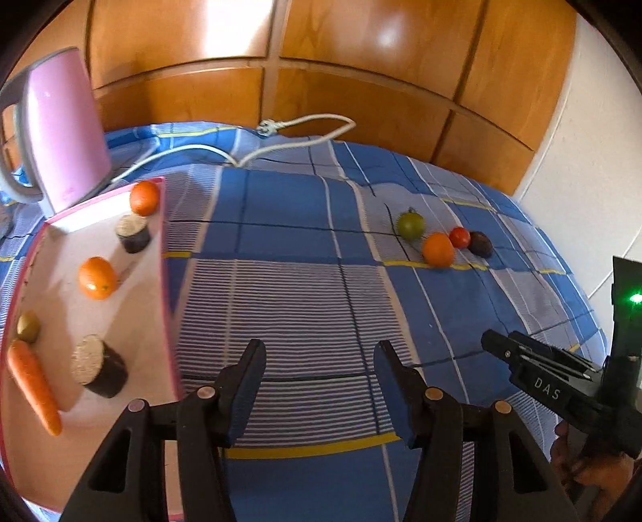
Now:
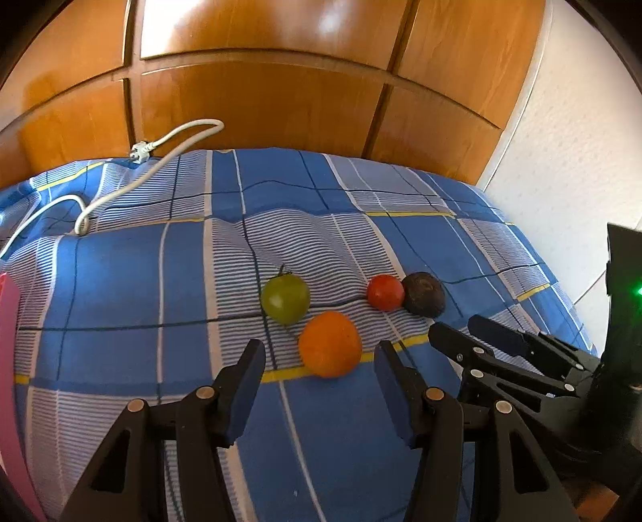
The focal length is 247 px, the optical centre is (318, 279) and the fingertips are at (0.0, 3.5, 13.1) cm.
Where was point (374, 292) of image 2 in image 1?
[454, 235]
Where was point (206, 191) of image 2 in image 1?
[336, 164]
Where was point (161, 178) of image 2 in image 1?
[296, 149]
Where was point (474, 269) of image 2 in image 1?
[509, 244]
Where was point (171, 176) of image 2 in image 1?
[305, 150]
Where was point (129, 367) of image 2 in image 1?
[314, 248]
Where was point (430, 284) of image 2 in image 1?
[484, 238]
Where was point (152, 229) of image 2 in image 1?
[310, 176]
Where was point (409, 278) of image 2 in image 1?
[472, 233]
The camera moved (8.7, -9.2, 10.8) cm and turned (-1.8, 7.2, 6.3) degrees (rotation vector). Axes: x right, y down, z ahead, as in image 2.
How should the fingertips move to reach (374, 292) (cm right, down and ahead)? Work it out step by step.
Same point in image 1: (454, 235)
Lens distortion: too large to triangulate
Depth ≈ 18.4 cm
Right of the camera = (x − centre x) × depth / focal length = (374 − 318) × 18.4 / 247 = 4.2 cm
Down from the camera = (y − centre y) × depth / focal length = (292 − 279) × 18.4 / 247 = 1.0 cm
From the fingertips = (right, down, depth) − fingertips = (4.2, 1.0, 18.4) − (0.0, 3.5, 13.1) = (4.2, -2.5, 5.3) cm
Is that point where the fingertips would close? no
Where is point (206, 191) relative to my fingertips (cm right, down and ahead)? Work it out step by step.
Same point in image 1: (336, 164)
Lens distortion: too large to triangulate
Depth ≈ 24.1 cm
Right of the camera ≈ -12.4 cm
Down from the camera ≈ -9.8 cm
From the fingertips = (right, down, depth) − fingertips = (-12.4, -9.8, 24.1) − (0.0, 3.5, 13.1) = (-12.4, -13.3, 11.0) cm
Is that point where the fingertips would close? no
